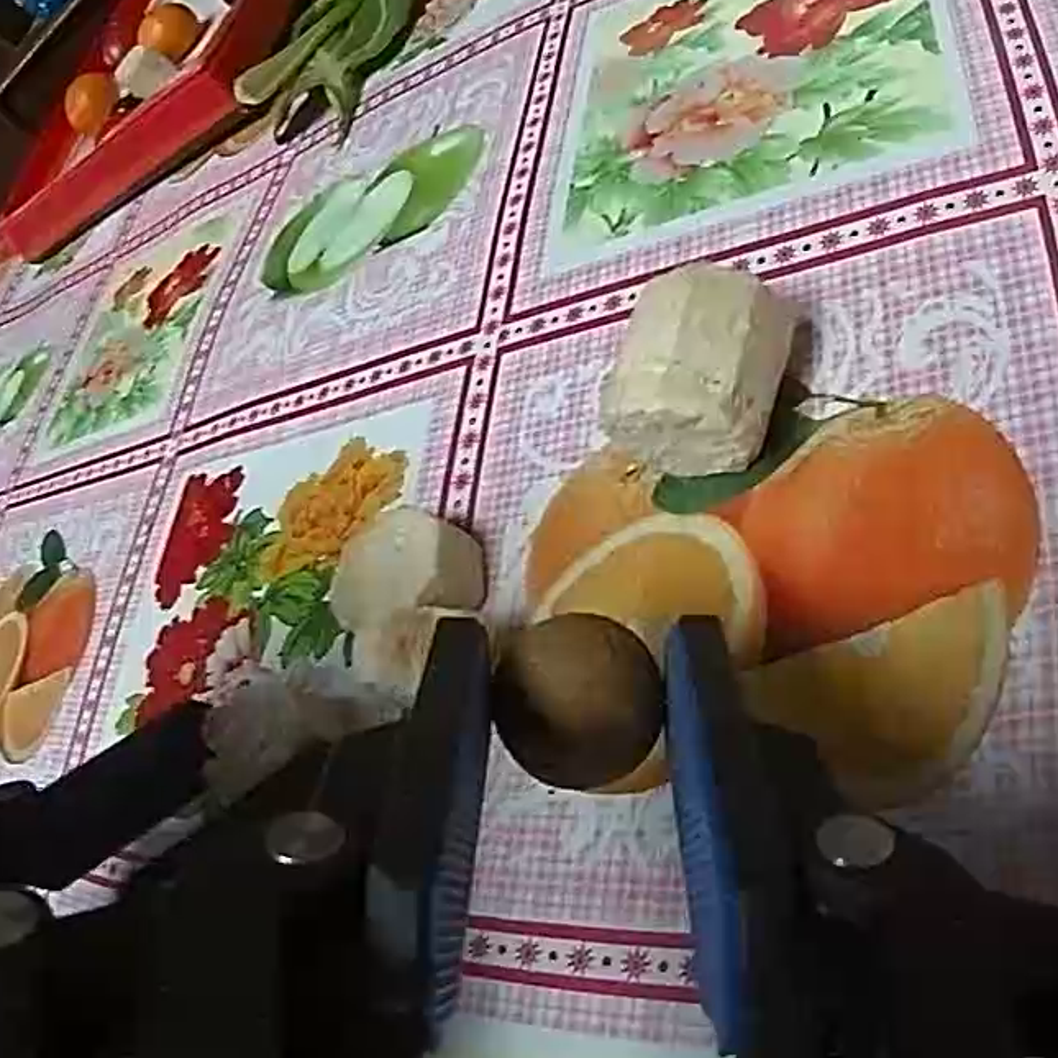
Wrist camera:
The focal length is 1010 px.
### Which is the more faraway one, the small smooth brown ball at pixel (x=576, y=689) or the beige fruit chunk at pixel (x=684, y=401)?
I think the beige fruit chunk.

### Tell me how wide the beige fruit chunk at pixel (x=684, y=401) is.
Looks like 2.5 cm.

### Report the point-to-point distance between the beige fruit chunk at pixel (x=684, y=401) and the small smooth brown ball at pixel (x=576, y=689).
I'd say 5.0 cm.

